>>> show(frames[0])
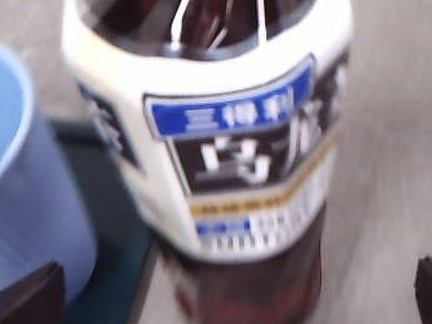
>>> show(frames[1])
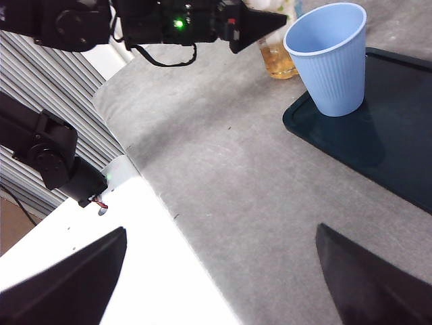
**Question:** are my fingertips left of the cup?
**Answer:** Yep

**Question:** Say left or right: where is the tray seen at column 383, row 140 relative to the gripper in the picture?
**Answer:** Right

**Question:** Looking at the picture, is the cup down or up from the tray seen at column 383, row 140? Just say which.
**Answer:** Up

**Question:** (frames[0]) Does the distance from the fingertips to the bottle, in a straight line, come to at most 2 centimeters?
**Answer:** Nope

